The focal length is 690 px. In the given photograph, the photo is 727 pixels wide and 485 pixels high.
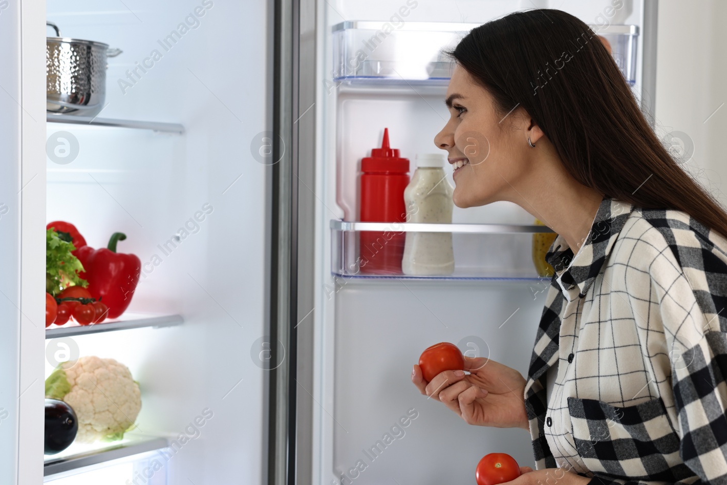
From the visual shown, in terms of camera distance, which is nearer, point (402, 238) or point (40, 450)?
point (40, 450)

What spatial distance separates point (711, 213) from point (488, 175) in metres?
0.32

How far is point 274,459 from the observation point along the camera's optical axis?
4.52 ft

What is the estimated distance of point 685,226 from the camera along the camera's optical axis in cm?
92

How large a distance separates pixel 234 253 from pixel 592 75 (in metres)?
0.74

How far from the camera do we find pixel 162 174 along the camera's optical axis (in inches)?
57.1

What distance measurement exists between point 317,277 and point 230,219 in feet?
0.77

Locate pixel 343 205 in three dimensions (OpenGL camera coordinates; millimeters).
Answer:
(-38, 70, -1297)

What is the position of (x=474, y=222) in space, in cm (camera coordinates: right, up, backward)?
(22, 4, -134)

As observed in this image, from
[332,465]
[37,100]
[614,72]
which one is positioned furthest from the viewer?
[332,465]

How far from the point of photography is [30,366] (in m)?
0.83

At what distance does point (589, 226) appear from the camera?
1.05m

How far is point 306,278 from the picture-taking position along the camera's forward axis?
4.47 feet

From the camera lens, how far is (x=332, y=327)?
4.19ft

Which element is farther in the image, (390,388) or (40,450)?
(390,388)

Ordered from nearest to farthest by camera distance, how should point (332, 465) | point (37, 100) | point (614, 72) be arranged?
point (37, 100), point (614, 72), point (332, 465)

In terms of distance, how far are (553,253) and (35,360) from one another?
0.80 metres

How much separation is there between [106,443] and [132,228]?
44 centimetres

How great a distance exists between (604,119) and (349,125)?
1.59ft

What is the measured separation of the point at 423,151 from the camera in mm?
1329

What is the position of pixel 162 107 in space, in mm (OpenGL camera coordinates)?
(-412, 277, -1430)

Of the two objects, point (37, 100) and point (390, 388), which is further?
point (390, 388)

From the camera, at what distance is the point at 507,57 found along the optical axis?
105cm
